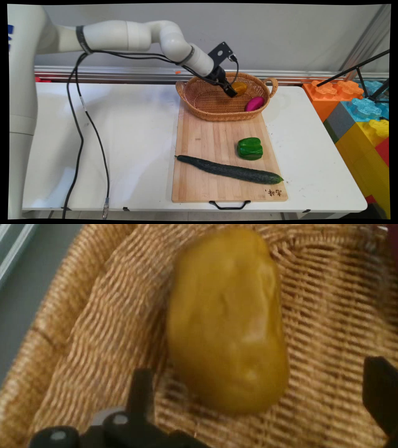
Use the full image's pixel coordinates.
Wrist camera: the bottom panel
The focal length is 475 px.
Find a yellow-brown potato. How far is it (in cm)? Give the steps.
Position in the image: (228, 318)
Edges: (214, 232), (234, 414)
Size in the image = √((234 − 214)² + (414 − 232)²) = 183 px
True size ≈ 8.8 cm
Depth = focal length × true size / size in the image = 475 × 8.8 / 183 = 22.8 cm
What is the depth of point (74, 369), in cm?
22.7
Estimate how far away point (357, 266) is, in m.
0.268
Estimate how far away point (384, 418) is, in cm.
15.6
